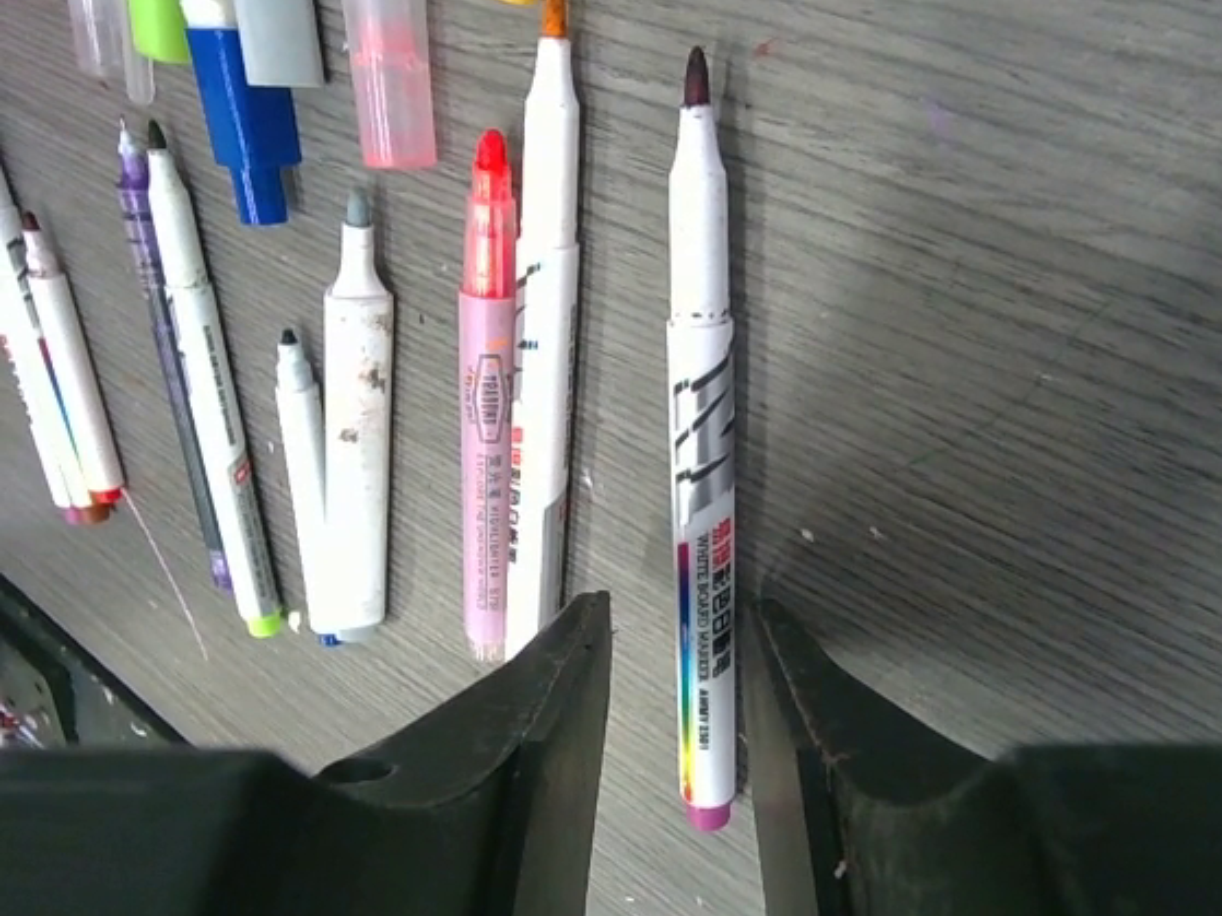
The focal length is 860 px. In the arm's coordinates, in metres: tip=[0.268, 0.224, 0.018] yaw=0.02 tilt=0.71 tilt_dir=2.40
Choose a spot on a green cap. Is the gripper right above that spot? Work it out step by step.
Green cap: at (167, 22)
Where the gripper would land: (675, 615)
Error right in the picture ≈ -0.113 m
Error up in the picture ≈ 0.097 m
Picture right, in the arm's axes = (cos(yaw), sin(yaw)) = (cos(0.02), sin(0.02)) = (1.000, 0.020)
Picture up, in the arm's axes = (-sin(yaw), cos(yaw)) = (-0.020, 1.000)
Move = error right × picture right + error up × picture up = -0.113 × (1.000, 0.020) + 0.097 × (-0.020, 1.000) = (-0.115, 0.095) m
Goal = tip + move = (0.268, 0.224) + (-0.115, 0.095) = (0.153, 0.319) m
Distance to move = √((-0.115)² + 0.095²) = 0.149 m
Lined up (within 0.02 m)? 0.149 ≥ 0.02, so no
